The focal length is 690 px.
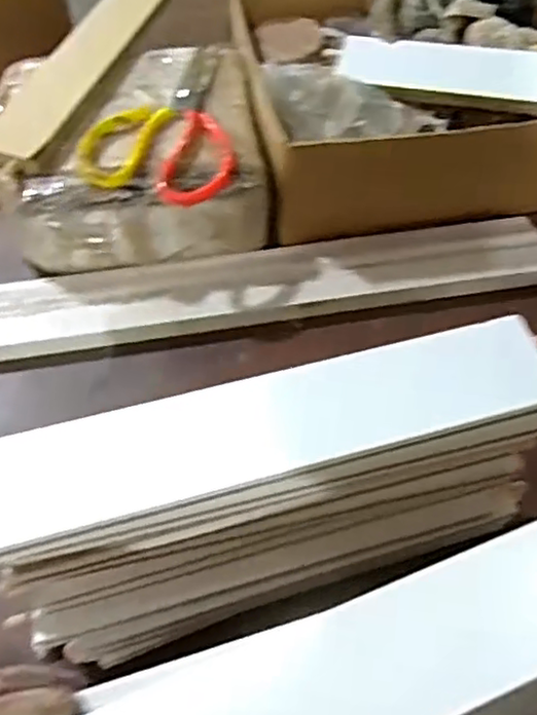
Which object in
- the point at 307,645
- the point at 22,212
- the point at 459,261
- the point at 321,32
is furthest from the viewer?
the point at 321,32

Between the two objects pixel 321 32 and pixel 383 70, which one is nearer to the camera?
pixel 383 70

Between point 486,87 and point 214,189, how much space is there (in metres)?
0.240

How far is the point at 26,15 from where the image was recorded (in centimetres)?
68.6

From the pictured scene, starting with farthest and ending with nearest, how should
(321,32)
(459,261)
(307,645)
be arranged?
(321,32) > (459,261) > (307,645)

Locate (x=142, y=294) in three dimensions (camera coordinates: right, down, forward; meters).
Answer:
(-0.109, -0.055, 0.599)

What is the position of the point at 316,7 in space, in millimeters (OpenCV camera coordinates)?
(47, -344, 680)

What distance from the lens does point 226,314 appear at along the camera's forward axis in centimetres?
58.8

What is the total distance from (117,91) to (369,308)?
0.291m

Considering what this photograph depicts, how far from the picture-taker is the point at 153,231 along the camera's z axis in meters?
0.591

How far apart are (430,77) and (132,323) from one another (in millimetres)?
327

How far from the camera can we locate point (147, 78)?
618 millimetres

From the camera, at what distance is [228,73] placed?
0.631 metres

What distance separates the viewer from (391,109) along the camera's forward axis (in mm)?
585

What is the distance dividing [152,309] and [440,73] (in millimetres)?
314

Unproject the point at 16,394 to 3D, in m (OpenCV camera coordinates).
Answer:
(-0.206, 0.031, 0.567)

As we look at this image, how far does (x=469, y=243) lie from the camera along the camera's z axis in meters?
0.631

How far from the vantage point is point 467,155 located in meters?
0.678

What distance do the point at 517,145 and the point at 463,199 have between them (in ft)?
0.254

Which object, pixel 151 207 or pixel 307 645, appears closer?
pixel 307 645

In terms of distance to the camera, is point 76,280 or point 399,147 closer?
point 76,280

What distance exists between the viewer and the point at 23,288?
1.966 ft

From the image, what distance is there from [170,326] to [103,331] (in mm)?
56
